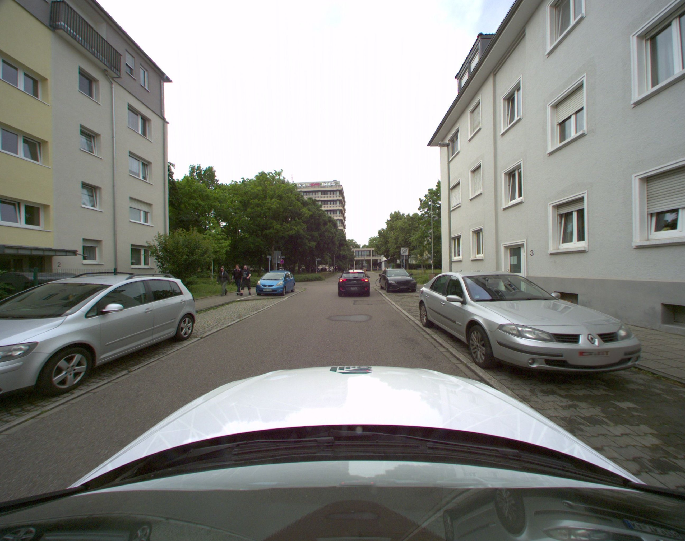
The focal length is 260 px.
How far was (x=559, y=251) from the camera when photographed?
7.73m

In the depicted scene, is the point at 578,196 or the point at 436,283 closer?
the point at 436,283

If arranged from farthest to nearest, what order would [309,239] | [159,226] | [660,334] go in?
[309,239], [159,226], [660,334]

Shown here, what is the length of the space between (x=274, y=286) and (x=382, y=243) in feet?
146

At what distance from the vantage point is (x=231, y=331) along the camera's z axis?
22.2 feet

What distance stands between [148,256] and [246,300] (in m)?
6.47

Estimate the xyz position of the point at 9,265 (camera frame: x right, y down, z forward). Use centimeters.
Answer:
(-1482, -16, 1124)

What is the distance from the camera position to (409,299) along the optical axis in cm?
1227

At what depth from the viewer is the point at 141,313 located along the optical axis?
4.79 m

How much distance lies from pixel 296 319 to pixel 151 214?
15.3 m

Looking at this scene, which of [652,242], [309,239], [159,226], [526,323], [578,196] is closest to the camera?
[526,323]

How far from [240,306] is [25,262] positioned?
9.53 metres

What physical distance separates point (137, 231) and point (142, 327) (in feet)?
47.4

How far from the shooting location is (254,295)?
15.6 meters

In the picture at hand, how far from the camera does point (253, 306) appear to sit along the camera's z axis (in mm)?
11410

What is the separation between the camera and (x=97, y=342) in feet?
13.2

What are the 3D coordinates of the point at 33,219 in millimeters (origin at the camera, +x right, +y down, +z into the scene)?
(-13762, -2158, 11227)

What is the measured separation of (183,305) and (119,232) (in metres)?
12.5

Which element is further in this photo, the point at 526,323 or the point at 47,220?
the point at 47,220

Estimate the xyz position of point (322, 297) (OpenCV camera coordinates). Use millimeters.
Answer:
(-1331, 1536, 13861)

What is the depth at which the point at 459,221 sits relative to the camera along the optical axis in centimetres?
1479

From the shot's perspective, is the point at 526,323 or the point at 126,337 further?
the point at 126,337

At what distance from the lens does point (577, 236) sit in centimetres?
741
